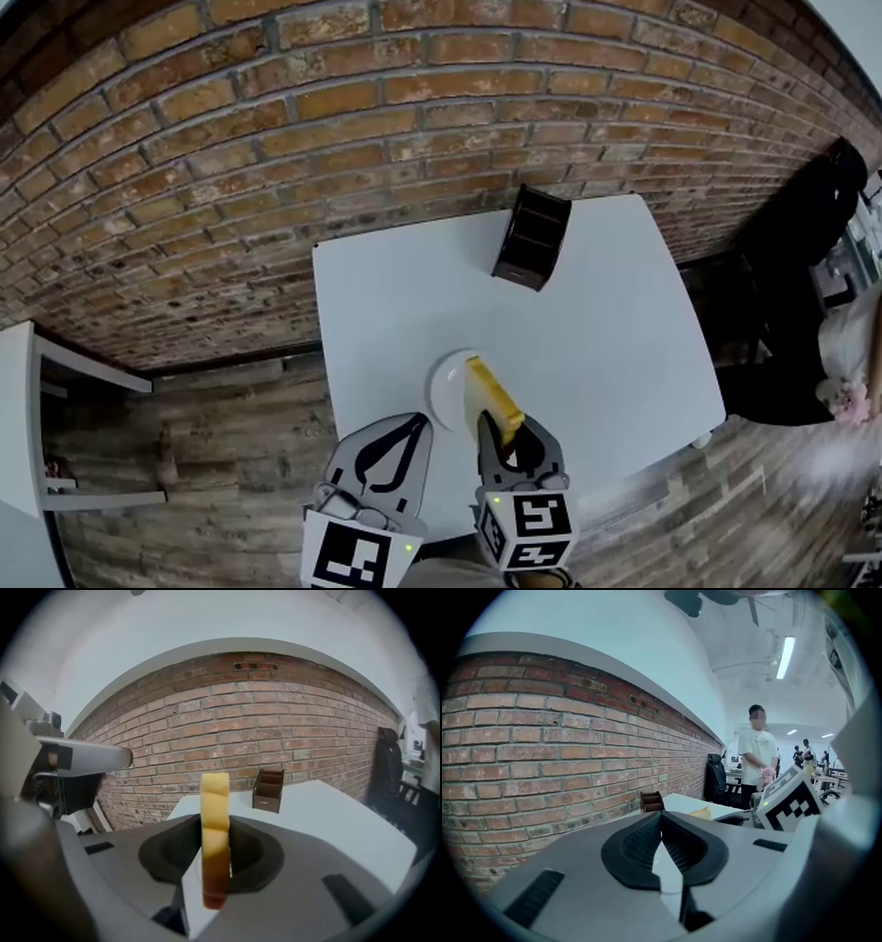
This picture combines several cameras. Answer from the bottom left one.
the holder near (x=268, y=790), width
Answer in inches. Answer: The holder near (x=268, y=790): about 4.1 inches.
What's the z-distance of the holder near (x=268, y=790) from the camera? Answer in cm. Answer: Somewhere near 35.1 centimeters.
